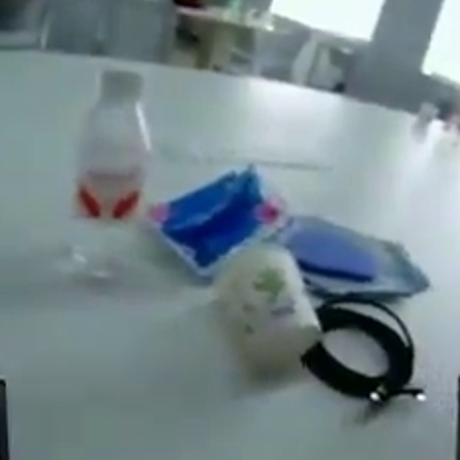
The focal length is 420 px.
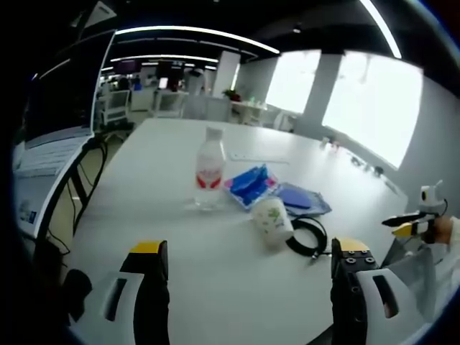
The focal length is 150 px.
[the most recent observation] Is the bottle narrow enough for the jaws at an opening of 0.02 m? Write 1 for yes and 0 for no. 0
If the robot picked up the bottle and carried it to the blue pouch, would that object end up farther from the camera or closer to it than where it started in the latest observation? Farther
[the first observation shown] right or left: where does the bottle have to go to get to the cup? Right
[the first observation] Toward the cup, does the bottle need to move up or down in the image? Down
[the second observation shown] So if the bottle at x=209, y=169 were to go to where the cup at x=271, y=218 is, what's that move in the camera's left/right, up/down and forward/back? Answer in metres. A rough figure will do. Right: 0.11 m / down: 0.09 m / forward: 0.01 m
